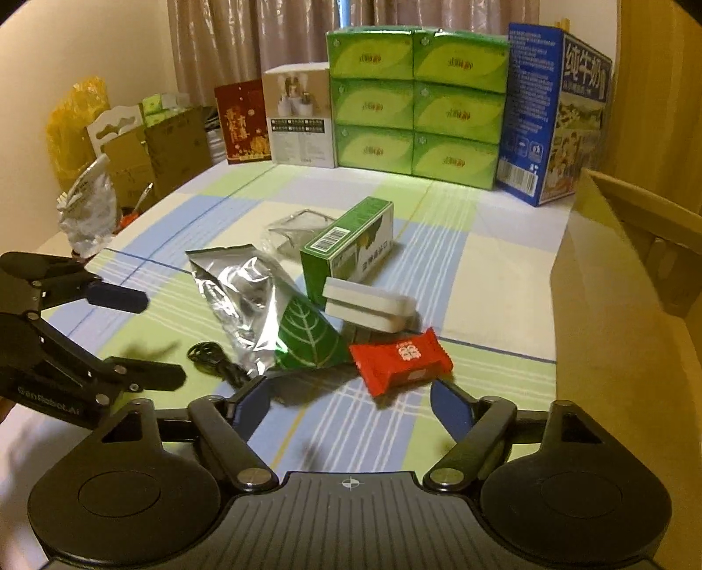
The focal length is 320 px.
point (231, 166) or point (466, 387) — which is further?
point (231, 166)

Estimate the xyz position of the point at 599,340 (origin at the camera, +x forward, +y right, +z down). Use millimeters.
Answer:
(149, 146, 22)

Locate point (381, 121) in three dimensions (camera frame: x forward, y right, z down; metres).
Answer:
(0.446, 0.051, -0.276)

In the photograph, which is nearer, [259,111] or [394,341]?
[394,341]

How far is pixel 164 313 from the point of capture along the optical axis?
292mm

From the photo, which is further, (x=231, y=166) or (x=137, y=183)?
(x=137, y=183)

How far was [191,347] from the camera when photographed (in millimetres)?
246

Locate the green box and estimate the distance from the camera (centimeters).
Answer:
[347,250], 26.7 centimeters

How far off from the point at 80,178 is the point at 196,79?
104.4 cm

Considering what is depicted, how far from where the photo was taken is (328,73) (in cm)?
41.4

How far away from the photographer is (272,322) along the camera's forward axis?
227 mm

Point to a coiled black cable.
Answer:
(217, 362)

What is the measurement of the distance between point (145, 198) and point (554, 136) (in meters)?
1.184

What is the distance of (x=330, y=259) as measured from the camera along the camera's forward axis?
0.250 m

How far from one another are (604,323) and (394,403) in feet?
0.480

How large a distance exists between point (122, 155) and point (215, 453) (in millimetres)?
1267

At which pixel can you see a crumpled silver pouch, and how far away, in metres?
[246, 298], 0.255 metres

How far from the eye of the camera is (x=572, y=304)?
0.703 feet

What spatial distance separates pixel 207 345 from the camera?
246mm

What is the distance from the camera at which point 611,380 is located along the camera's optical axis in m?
0.122
